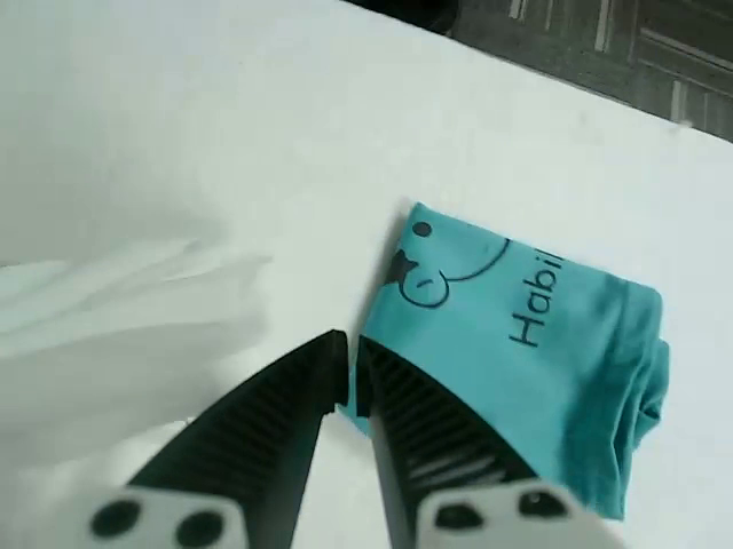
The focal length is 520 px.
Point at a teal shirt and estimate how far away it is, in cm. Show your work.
Position in the image: (545, 342)
Opposite edges: (373, 305), (658, 414)
Size in the image = sqrt((658 - 373)^2 + (414 - 305)^2) = 305 px
Real size ≈ 17.1 cm
Depth = focal length * real size / size in the image = 520 * 17.1 / 305 = 29.2 cm
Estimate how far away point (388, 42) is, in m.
0.332
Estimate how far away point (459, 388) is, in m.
0.277
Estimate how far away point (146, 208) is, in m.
0.283
